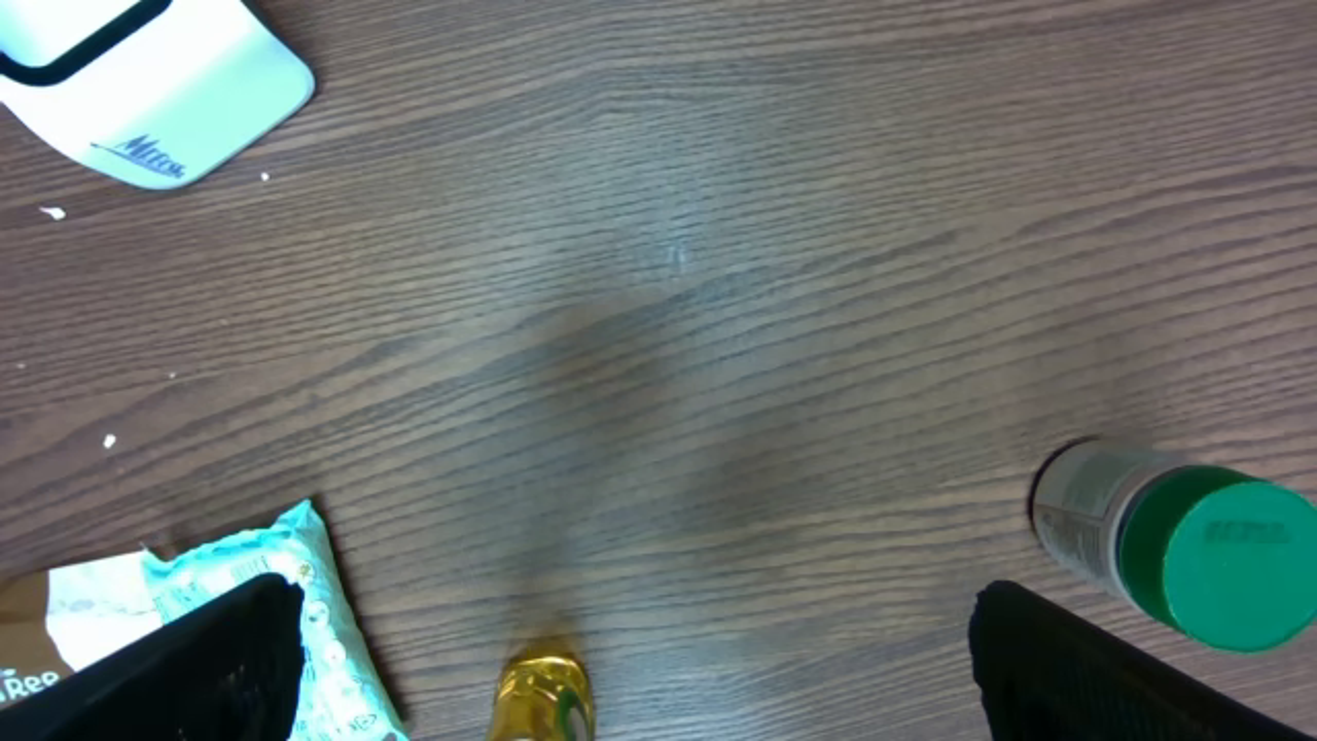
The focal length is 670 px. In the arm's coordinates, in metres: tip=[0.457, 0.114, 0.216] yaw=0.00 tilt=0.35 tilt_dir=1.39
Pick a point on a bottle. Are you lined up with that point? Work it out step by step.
Bottle: pixel (1178, 532)
Where the gripper would land: (624, 402)
Error right in the picture ≈ 0.202 m
Error up in the picture ≈ -0.037 m
Picture right, in the arm's axes = (cos(yaw), sin(yaw)) = (cos(0.00), sin(0.00)) = (1.000, 0.000)
Picture up, in the arm's axes = (-sin(yaw), cos(yaw)) = (0.000, 1.000)
Move = error right × picture right + error up × picture up = 0.202 × (1.000, 0.000) + (-0.037) × (0.000, 1.000) = (0.202, -0.037) m
Target = tip + move = (0.457, 0.114) + (0.202, -0.037) = (0.659, 0.077) m
Length of the move = √(0.202² + (-0.037)²) = 0.205 m
Lined up (within 0.02 m)? 0.205 ≥ 0.02, so no
